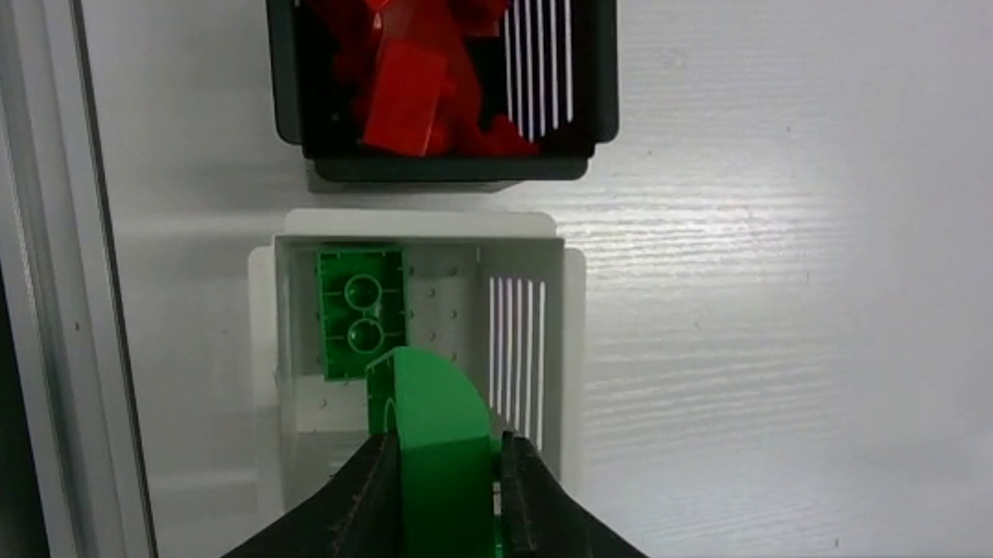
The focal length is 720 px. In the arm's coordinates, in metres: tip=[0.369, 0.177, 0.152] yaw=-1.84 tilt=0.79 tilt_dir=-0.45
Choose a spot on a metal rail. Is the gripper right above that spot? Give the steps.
Metal rail: pixel (56, 288)
Going straight down, the gripper lands at: (451, 451)
Gap right in the picture ≈ -0.137 m
Gap up in the picture ≈ 0.037 m
Picture right, in the arm's axes = (cos(yaw), sin(yaw)) = (cos(-1.84), sin(-1.84)) = (-0.266, -0.964)
Picture up, in the arm's axes = (-sin(yaw), cos(yaw)) = (0.964, -0.266)
Move = gap right × picture right + gap up × picture up = -0.137 × (-0.266, -0.964) + 0.037 × (0.964, -0.266) = (0.072, 0.122) m
Goal = tip + move = (0.369, 0.177) + (0.072, 0.122) = (0.441, 0.299) m
Length of the move = √(0.072² + 0.122²) = 0.142 m
Lined up (within 0.02 m)? 0.142 ≥ 0.02, so no
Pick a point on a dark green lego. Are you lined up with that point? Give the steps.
Dark green lego: pixel (443, 481)
Going straight down, the gripper lands at: (451, 451)
Gap right in the picture ≈ -0.003 m
Gap up in the picture ≈ -0.004 m
Picture right, in the arm's axes = (cos(yaw), sin(yaw)) = (cos(-1.84), sin(-1.84)) = (-0.266, -0.964)
Picture up, in the arm's axes = (-sin(yaw), cos(yaw)) = (0.964, -0.266)
Move = gap right × picture right + gap up × picture up = -0.003 × (-0.266, -0.964) + (-0.004) × (0.964, -0.266) = (-0.003, 0.004) m
Goal = tip + move = (0.369, 0.177) + (-0.003, 0.004) = (0.366, 0.181) m
Length of the move = √((-0.003)² + 0.004²) = 0.005 m
Lined up (within 0.02 m)? 0.005 < 0.02, so yes
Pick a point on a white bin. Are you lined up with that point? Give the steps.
White bin: pixel (524, 242)
Going straight down, the gripper lands at: (451, 451)
Gap right in the picture ≈ 0.028 m
Gap up in the picture ≈ 0.046 m
Picture right, in the arm's axes = (cos(yaw), sin(yaw)) = (cos(-1.84), sin(-1.84)) = (-0.266, -0.964)
Picture up, in the arm's axes = (-sin(yaw), cos(yaw)) = (0.964, -0.266)
Move = gap right × picture right + gap up × picture up = 0.028 × (-0.266, -0.964) + 0.046 × (0.964, -0.266) = (0.037, -0.039) m
Goal = tip + move = (0.369, 0.177) + (0.037, -0.039) = (0.406, 0.138) m
Length of the move = √(0.037² + (-0.039)²) = 0.054 m
Lined up (within 0.02 m)? 0.054 ≥ 0.02, so no
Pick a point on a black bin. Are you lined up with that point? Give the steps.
Black bin: pixel (597, 30)
Going straight down, the gripper lands at: (451, 451)
Gap right in the picture ≈ 0.044 m
Gap up in the picture ≈ 0.098 m
Picture right, in the arm's axes = (cos(yaw), sin(yaw)) = (cos(-1.84), sin(-1.84)) = (-0.266, -0.964)
Picture up, in the arm's axes = (-sin(yaw), cos(yaw)) = (0.964, -0.266)
Move = gap right × picture right + gap up × picture up = 0.044 × (-0.266, -0.964) + 0.098 × (0.964, -0.266) = (0.083, -0.068) m
Goal = tip + move = (0.369, 0.177) + (0.083, -0.068) = (0.452, 0.109) m
Length of the move = √(0.083² + (-0.068)²) = 0.107 m
Lined up (within 0.02 m)? 0.107 ≥ 0.02, so no
